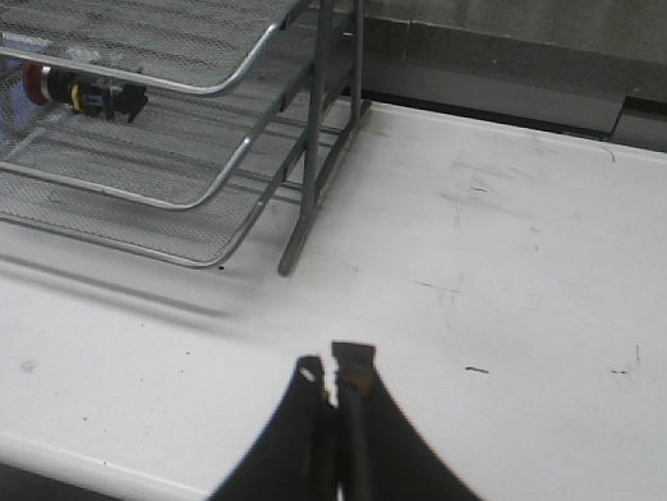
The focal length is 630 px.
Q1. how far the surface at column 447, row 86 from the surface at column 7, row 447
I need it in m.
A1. 0.514 meters

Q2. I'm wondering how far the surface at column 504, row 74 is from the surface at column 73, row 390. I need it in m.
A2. 0.487 meters

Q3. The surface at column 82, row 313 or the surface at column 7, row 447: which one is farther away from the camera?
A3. the surface at column 82, row 313

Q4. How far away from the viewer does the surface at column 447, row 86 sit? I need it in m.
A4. 0.660 meters

